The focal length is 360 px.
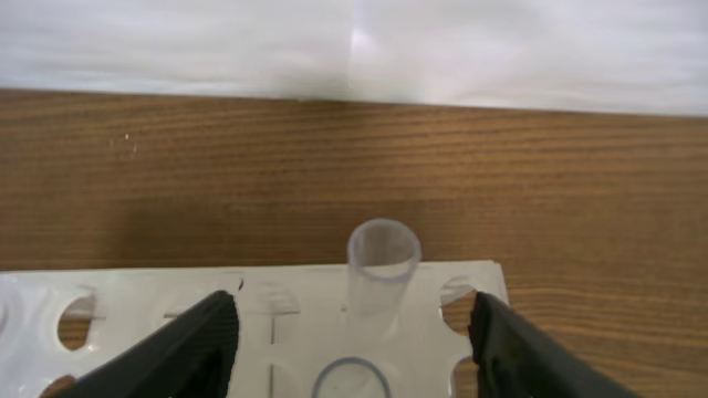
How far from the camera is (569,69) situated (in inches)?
9.37

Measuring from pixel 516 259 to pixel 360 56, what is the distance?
0.16 meters

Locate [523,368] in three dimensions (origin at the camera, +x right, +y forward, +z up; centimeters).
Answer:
(3.2, 6.8, -3.1)

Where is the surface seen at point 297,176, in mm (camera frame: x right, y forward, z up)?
(-36, 237, 17)

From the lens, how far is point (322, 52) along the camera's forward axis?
0.23 metres

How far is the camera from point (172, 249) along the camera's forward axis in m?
0.21

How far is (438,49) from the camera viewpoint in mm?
225

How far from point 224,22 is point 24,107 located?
16.1 cm

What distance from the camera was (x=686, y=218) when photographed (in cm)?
24.3

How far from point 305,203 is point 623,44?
0.22 metres

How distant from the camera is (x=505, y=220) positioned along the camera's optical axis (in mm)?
234

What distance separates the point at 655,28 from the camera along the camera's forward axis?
0.21 metres

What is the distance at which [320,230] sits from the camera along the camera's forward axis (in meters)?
0.22

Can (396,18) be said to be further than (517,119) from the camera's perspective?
No

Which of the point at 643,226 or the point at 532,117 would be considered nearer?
the point at 643,226

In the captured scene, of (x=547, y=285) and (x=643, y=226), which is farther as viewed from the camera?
(x=643, y=226)

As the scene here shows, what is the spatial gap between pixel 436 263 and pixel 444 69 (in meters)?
0.13
